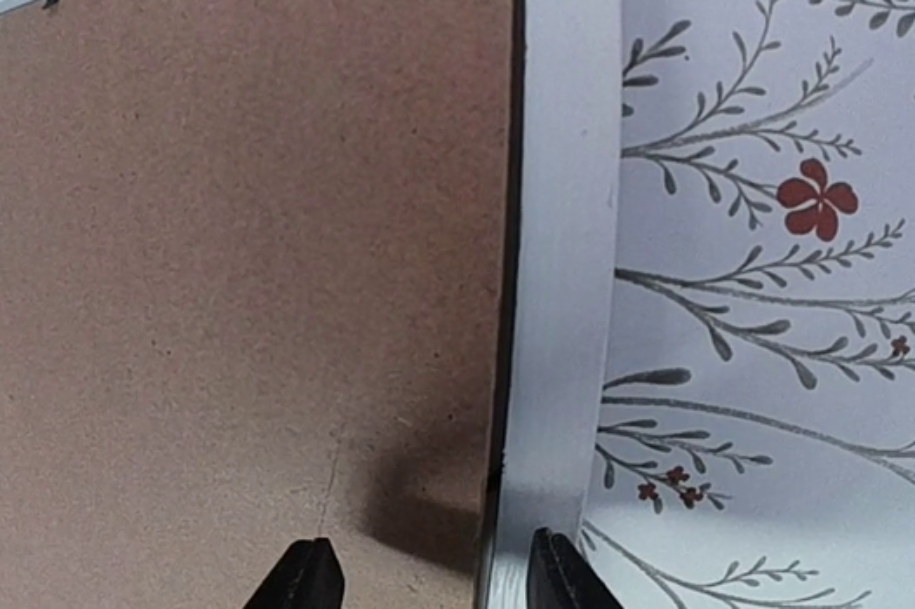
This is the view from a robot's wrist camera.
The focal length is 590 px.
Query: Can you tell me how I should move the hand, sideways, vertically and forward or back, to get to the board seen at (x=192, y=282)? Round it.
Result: Left by 2 inches; up by 1 inch; forward by 2 inches
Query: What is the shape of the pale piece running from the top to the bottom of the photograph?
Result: A long, straight, narrow strip
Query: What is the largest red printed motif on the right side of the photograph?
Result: A flower
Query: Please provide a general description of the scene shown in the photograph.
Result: A plain brown surface fills the left side of the view, bordered by a pale, straight strip. To the right of the strip is a light surface printed with grey leafy stems and red flowers. Two black gripper tips are visible at the bottom edge.
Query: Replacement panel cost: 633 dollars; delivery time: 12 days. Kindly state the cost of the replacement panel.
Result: The replacement panel costs 633 dollars.
